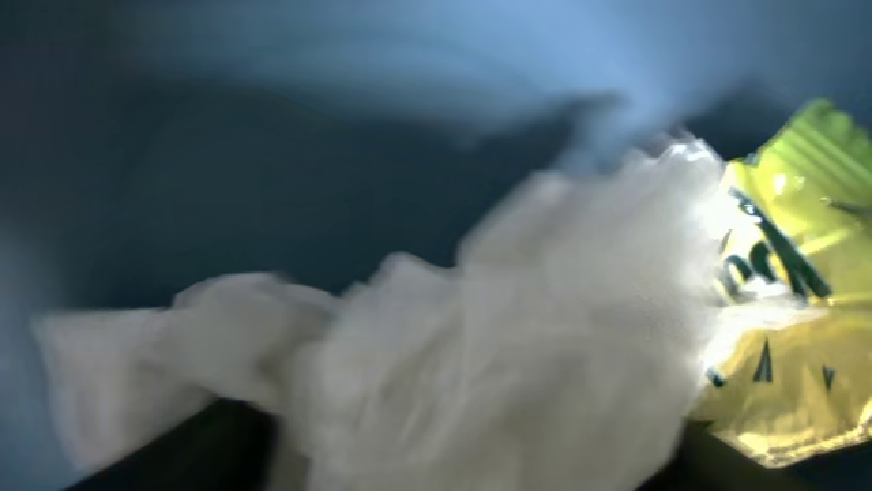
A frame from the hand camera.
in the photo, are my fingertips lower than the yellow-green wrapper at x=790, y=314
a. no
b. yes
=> b
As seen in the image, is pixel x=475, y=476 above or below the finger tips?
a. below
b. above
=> a
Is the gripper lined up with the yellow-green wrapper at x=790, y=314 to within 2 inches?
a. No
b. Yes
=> a
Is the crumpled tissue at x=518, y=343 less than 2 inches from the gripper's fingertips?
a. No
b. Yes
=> b
